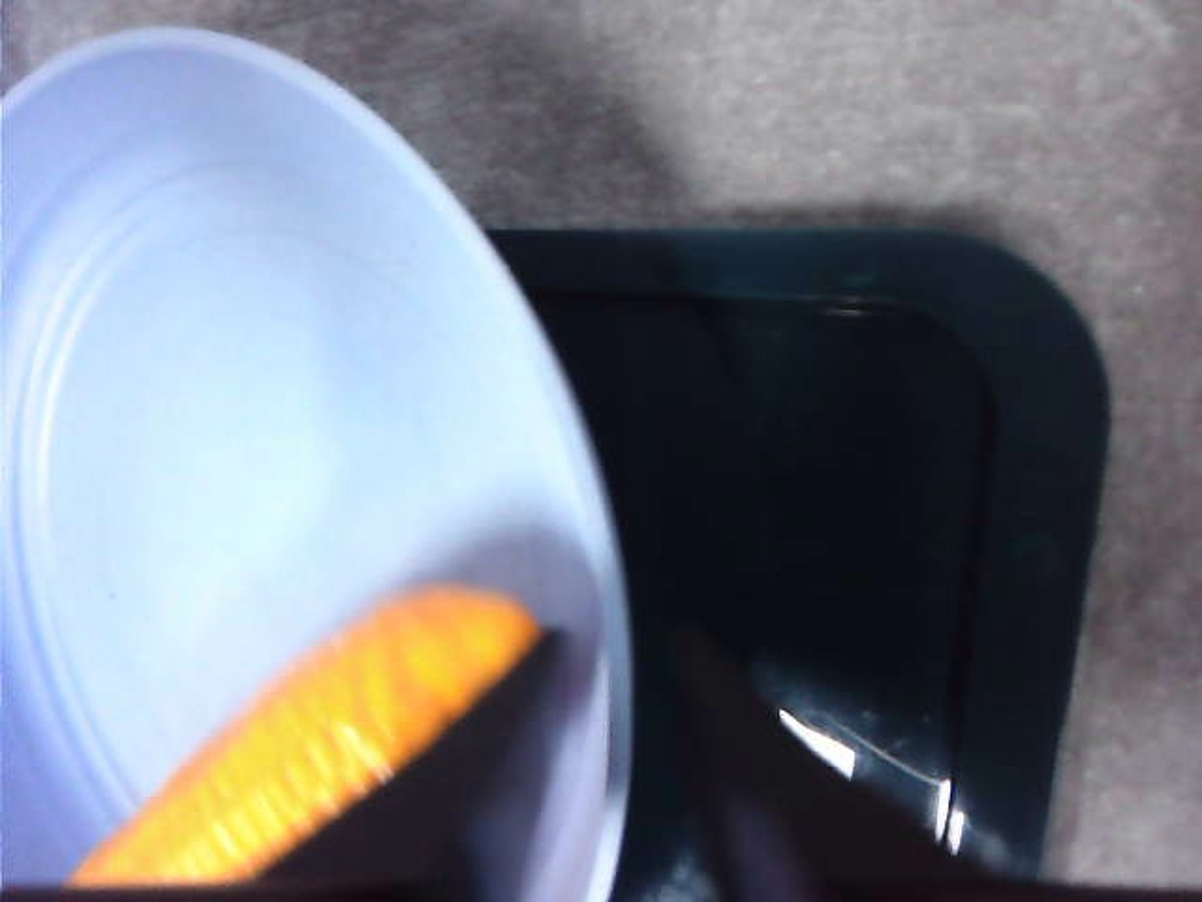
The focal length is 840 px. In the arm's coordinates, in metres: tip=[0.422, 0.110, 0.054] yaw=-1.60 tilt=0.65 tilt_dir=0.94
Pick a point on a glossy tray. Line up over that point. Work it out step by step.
Glossy tray: pixel (846, 528)
Spot straight below the gripper: (622, 651)
Error right in the image ~ 0.027 m
Error up in the image ~ 0.018 m
Image right, in the arm's axes = (cos(yaw), sin(yaw)) = (cos(-1.60), sin(-1.60)) = (-0.029, -1.000)
Image up, in the arm's axes = (-sin(yaw), cos(yaw)) = (1.000, -0.029)
Move = error right * image right + error up * image up = 0.027 * (-0.029, -1.000) + 0.018 * (1.000, -0.029) = (0.017, -0.028) m
Target = tip + move = (0.422, 0.110) + (0.017, -0.028) = (0.439, 0.082) m
Length of the move = sqrt(0.017**2 + (-0.028)**2) = 0.033 m
Lined up before the move (within 0.02 m)? 0.033 >= 0.02, so no
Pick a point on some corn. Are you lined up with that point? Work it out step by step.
Corn: pixel (322, 735)
Spot straight below the gripper: (622, 651)
Error right in the image ~ -0.029 m
Error up in the image ~ -0.010 m
Image right, in the arm's axes = (cos(yaw), sin(yaw)) = (cos(-1.60), sin(-1.60)) = (-0.029, -1.000)
Image up, in the arm's axes = (-sin(yaw), cos(yaw)) = (1.000, -0.029)
Move = error right * image right + error up * image up = -0.029 * (-0.029, -1.000) + (-0.010) * (1.000, -0.029) = (-0.009, 0.029) m
Target = tip + move = (0.422, 0.110) + (-0.009, 0.029) = (0.413, 0.139) m
Length of the move = sqrt((-0.009)**2 + 0.029**2) = 0.030 m
Lined up (within 0.02 m)? 0.030 >= 0.02, so no
